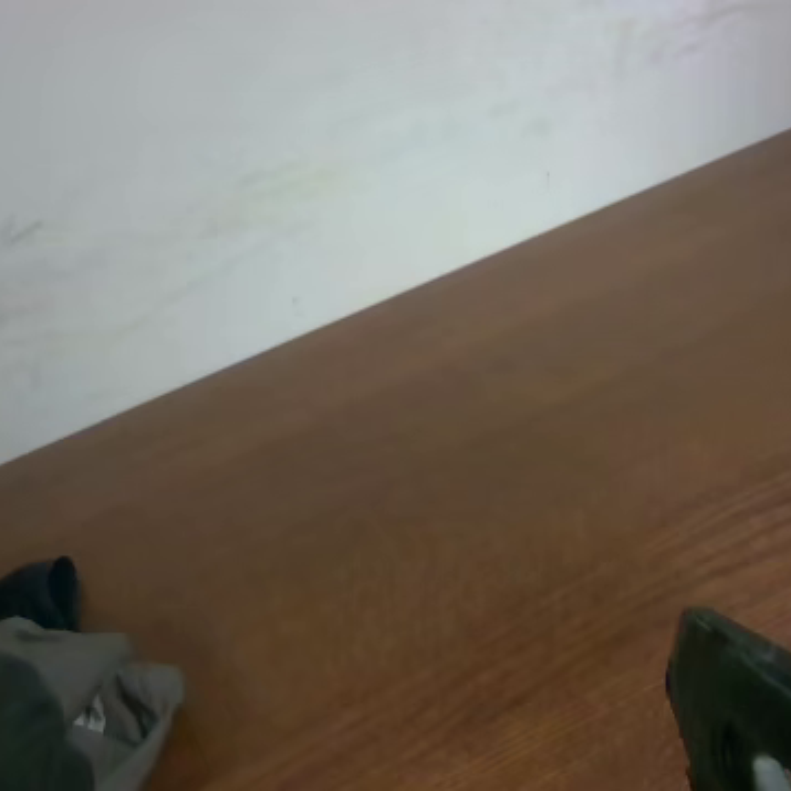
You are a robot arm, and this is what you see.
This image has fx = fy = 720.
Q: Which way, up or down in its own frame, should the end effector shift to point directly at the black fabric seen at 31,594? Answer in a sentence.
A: To aim directly at the black fabric seen at 31,594, the end effector must shift, in its own frame, down.
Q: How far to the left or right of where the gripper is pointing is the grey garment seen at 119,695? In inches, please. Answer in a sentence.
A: The off-center distance of the grey garment seen at 119,695 from the gripper centerline is 3.5 in to the left.
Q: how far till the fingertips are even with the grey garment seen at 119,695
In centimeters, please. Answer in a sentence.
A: Measured along the approach axis, the fingertips are short of the grey garment seen at 119,695 by 14.6 cm.
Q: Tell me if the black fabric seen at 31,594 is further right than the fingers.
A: no
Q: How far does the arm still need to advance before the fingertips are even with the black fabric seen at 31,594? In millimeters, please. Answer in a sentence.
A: The approach-axis offset between the TCP and the black fabric seen at 31,594 is 239 mm.
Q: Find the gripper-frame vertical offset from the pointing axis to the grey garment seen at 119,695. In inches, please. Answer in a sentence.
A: The up/down offset of the grey garment seen at 119,695 from the tool axis, in the gripper frame, is 7.0 in down.
